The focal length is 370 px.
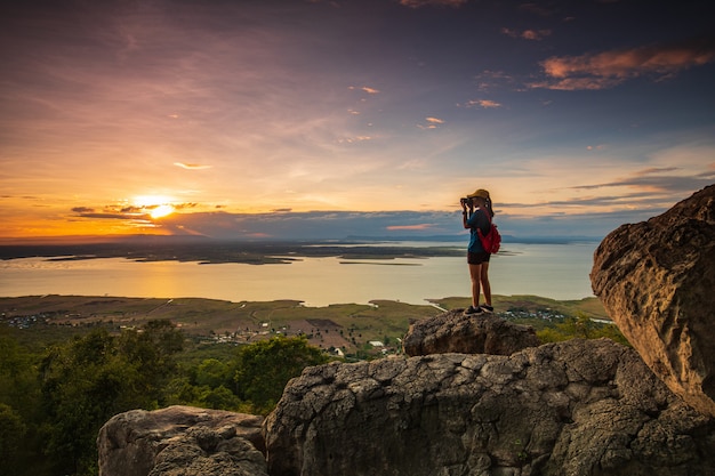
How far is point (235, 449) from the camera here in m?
7.26

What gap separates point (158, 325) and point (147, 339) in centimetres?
383

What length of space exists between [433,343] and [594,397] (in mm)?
4196

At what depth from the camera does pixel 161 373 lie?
29812 millimetres

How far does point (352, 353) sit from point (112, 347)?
1377 inches

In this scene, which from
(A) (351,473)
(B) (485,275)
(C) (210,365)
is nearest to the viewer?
(A) (351,473)

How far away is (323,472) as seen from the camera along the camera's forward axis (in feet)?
21.9

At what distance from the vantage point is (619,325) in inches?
247

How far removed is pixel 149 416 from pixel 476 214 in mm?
9333

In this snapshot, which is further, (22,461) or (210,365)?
(210,365)

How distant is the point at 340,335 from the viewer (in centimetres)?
7144

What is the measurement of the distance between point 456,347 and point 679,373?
5253 millimetres

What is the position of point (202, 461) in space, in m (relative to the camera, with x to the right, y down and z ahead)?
(-2.74, 3.96, 6.62)

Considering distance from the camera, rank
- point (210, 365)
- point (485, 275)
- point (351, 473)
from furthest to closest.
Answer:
1. point (210, 365)
2. point (485, 275)
3. point (351, 473)

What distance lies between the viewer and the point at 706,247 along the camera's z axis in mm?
5215

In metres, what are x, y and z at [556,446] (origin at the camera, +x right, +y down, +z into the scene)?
(3.21, 3.37, 6.04)

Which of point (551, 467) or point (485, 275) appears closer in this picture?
point (551, 467)

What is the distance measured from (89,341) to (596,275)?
30.8 metres

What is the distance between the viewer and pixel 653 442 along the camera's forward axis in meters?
5.55

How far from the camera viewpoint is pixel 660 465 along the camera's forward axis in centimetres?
542

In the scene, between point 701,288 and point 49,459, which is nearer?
point 701,288

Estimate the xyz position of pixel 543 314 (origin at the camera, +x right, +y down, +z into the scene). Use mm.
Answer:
(32627, 13452, 65812)

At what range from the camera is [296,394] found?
7.41m
